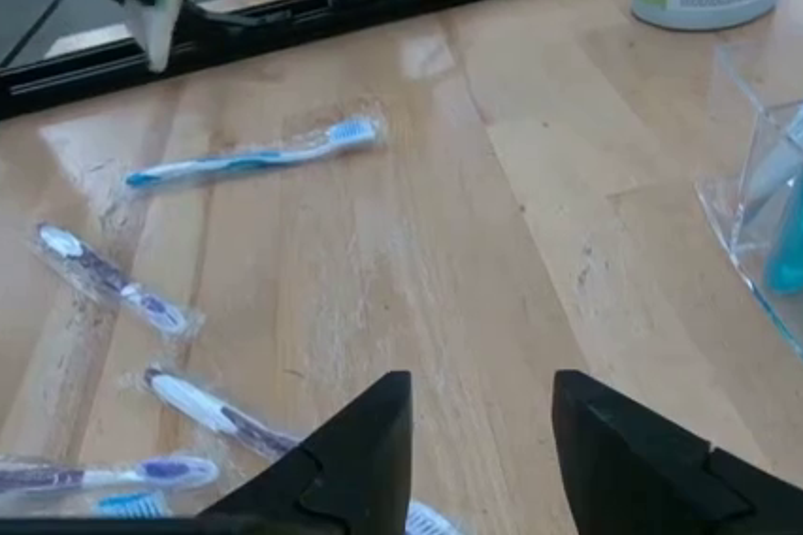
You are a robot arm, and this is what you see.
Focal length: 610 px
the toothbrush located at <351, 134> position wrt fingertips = 59 millimeters to the left, then 8 millimeters up, then 327 millimeters forward
